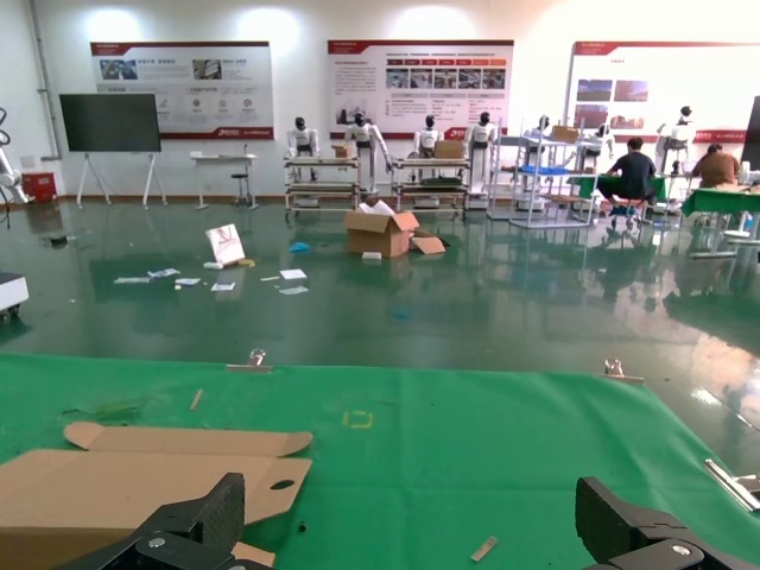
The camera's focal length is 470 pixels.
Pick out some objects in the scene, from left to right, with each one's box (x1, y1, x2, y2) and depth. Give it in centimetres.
open brown cardboard box: [0, 423, 312, 570], 41.4 cm
red box: [21, 172, 57, 203], 705.0 cm
black display screen: [61, 94, 162, 152], 696.2 cm
white wall poster: [90, 42, 274, 139], 694.9 cm
white standing desk: [190, 152, 259, 210], 720.7 cm
metal binder clip: [227, 348, 272, 373], 80.2 cm
white metal cart: [285, 157, 361, 218], 686.7 cm
white humanoid robot: [287, 116, 319, 182], 723.1 cm
white humanoid robot: [344, 112, 392, 194], 722.1 cm
open brown cardboard box: [344, 211, 419, 258], 439.6 cm
white metal cart: [391, 158, 469, 215], 703.8 cm
white humanoid robot: [412, 115, 444, 180], 719.1 cm
white humanoid robot: [466, 112, 498, 194], 721.0 cm
white metal cart: [488, 134, 601, 229], 728.4 cm
white humanoid robot: [656, 106, 696, 175], 647.2 cm

